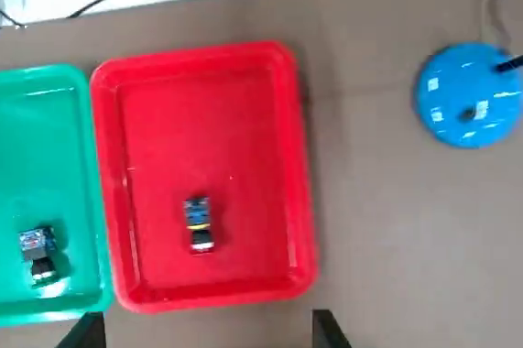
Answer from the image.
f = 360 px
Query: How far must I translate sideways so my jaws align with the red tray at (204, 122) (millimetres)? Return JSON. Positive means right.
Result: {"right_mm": -28}
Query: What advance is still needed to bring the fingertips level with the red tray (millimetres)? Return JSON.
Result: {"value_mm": 337}
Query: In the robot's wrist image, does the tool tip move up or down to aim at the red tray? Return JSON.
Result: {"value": "up"}
